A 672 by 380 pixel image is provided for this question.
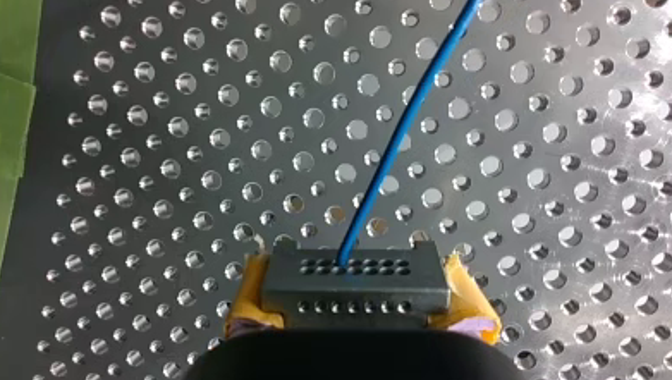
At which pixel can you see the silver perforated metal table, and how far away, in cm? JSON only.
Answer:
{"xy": [583, 193], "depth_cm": 21.8}

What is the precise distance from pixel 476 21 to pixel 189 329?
194 millimetres

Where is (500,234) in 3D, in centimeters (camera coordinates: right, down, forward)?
(7.2, 2.0, 22.5)

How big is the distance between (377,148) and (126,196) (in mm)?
122

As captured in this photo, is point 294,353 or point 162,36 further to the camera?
point 162,36

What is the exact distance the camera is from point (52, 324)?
26.9 cm

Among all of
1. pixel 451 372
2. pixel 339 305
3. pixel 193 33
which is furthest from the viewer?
pixel 193 33

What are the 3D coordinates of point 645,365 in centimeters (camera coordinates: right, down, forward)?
(13.7, 7.8, 22.5)

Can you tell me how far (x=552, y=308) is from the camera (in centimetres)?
22.7

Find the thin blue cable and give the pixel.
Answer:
[403, 126]

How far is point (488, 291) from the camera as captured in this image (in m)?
0.230

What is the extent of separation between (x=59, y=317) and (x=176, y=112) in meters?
0.124

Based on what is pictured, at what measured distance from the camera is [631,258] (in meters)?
0.219

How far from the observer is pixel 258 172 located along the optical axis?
0.238 m

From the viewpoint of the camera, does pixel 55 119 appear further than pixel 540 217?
Yes

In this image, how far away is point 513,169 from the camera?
0.722 feet

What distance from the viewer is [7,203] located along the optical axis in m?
0.261

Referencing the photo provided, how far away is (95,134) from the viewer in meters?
0.248

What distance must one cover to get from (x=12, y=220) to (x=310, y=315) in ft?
0.677
